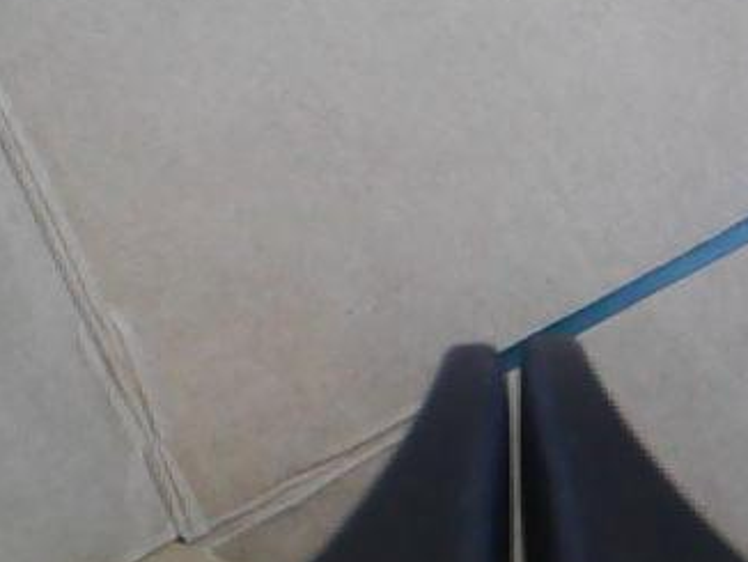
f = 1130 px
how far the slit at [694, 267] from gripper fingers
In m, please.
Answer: 0.081 meters.
